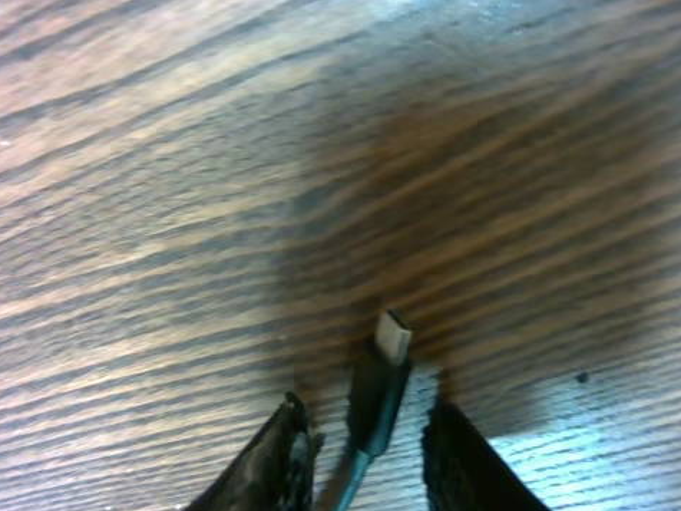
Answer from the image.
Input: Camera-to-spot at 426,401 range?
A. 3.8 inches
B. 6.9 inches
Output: A
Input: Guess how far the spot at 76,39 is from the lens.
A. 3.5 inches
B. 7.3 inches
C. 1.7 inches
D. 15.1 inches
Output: A
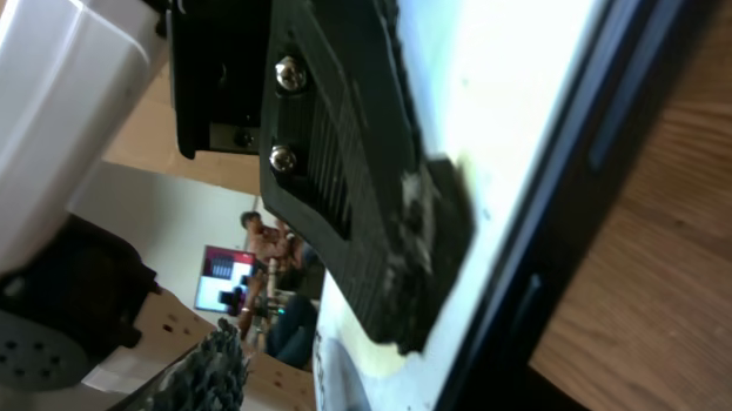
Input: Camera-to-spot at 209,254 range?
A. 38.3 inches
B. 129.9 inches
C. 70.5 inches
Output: B
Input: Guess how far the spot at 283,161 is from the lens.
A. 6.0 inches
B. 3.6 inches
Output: B
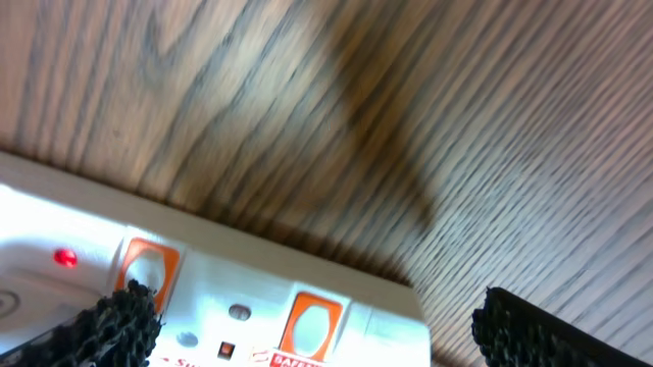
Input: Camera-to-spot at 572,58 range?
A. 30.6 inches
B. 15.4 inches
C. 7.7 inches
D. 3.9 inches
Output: D
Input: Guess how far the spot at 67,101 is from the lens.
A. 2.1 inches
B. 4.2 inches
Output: B
